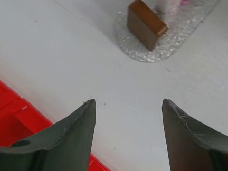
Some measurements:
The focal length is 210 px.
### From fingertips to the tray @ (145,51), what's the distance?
approx 8 inches

